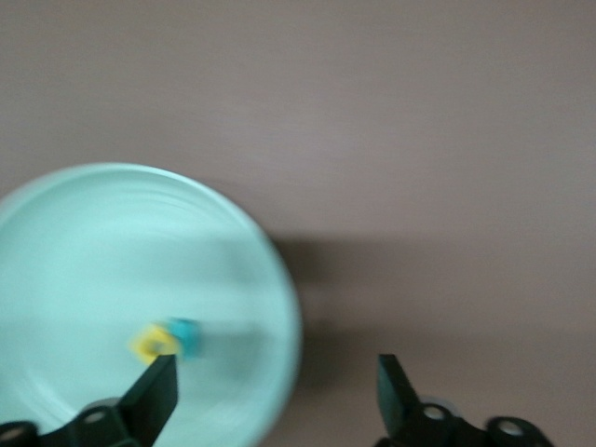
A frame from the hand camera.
Q: is the green plate at pixel (113, 261) further away than 0.1 metres from cam
Reply YES or NO.
A: YES
Q: How far does the camera sit from the yellow letter at pixel (149, 343)? Use meters. Leave out the unit.
A: 0.219
Q: From the camera, how far is the point at (261, 411)? Use meters. Leave out the unit.
A: 0.218
Q: Tell me the distance from the viewpoint to the teal letter at pixel (184, 335). Use meters. Leave out the unit.
A: 0.220
